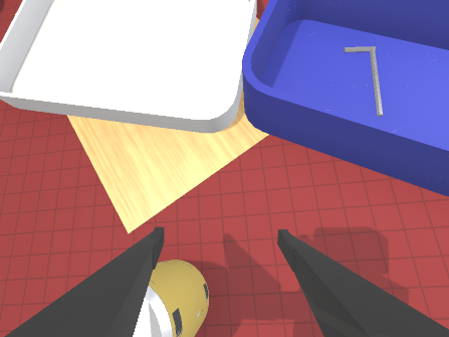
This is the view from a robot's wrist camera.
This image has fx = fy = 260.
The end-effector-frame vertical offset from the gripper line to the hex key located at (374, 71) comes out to 116 millimeters up.
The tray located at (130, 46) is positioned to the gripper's left.
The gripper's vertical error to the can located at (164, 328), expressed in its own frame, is 33 millimeters down.
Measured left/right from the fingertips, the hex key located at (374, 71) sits 169 millimeters to the right.
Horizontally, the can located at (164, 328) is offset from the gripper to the left.
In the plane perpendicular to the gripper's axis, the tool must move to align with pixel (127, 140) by 102 millimeters to the left and 42 millimeters up.
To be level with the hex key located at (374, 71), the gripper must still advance 137 millimeters.
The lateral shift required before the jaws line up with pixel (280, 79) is 75 millimeters to the right.
